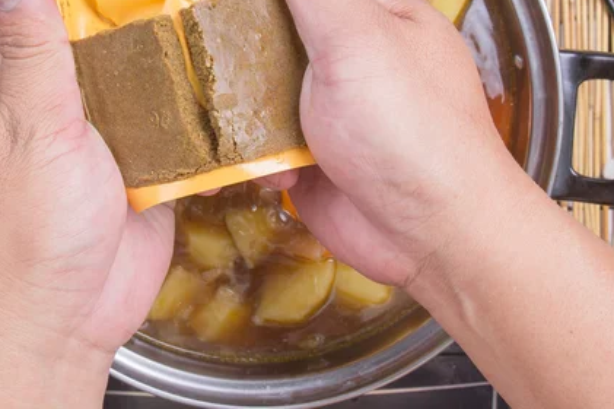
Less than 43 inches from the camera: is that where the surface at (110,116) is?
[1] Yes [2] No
[1]
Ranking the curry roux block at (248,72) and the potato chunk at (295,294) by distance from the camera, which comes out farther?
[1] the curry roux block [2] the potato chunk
[2]
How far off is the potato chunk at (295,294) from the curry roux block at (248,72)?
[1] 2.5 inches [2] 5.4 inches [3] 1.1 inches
[2]
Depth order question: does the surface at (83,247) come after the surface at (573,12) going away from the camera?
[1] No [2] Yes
[1]
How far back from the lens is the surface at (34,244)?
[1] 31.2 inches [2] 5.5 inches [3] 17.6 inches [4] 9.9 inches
[3]
